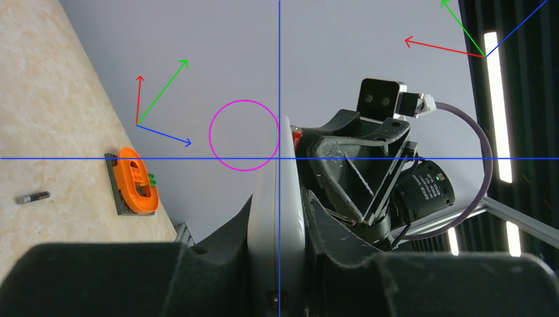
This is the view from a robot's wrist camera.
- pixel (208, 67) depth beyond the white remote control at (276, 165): 614 millimetres
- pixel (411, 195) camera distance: 303 millimetres
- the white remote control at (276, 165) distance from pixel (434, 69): 860 millimetres
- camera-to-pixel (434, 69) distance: 814 millimetres
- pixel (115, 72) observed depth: 708 millimetres
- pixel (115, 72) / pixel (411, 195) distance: 735 millimetres
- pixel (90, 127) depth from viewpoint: 554 millimetres
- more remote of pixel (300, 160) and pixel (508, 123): pixel (508, 123)
